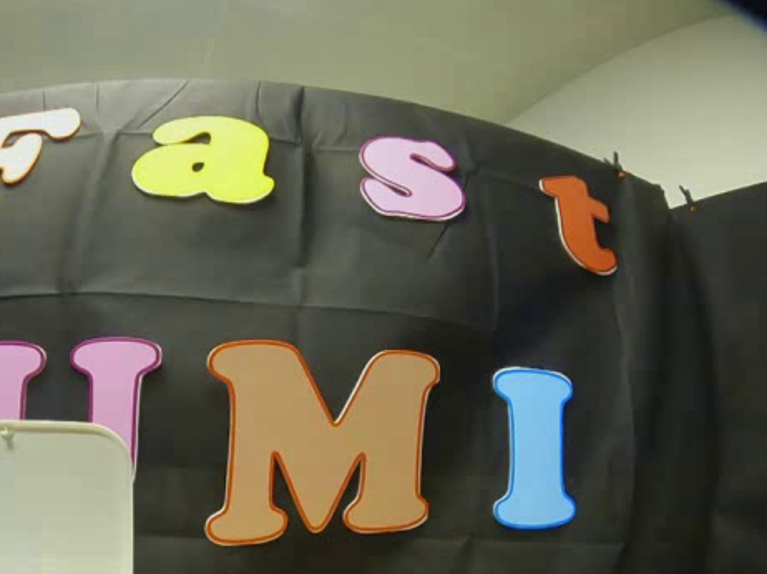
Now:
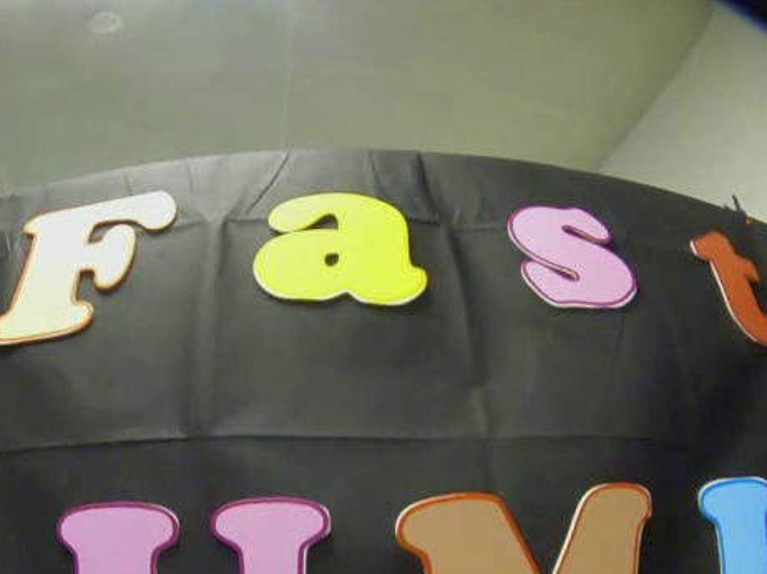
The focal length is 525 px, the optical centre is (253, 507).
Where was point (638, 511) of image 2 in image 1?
[426, 376]
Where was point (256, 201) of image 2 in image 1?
[148, 119]
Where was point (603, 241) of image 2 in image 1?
[446, 169]
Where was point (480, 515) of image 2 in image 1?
[278, 357]
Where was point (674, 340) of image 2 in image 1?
[490, 252]
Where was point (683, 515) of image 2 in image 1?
[476, 391]
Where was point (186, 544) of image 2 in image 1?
[50, 373]
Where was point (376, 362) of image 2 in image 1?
[218, 245]
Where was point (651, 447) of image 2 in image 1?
[447, 329]
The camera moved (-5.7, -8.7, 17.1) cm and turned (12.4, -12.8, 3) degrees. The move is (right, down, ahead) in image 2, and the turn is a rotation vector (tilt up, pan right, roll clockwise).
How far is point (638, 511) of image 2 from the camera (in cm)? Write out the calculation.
In image 1: (426, 376)
Lens distortion: too large to triangulate
Estimated depth ≈ 51.0 cm
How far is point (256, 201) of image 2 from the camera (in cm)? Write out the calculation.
In image 1: (148, 119)
Lens distortion: too large to triangulate
Estimated depth ≈ 67.4 cm
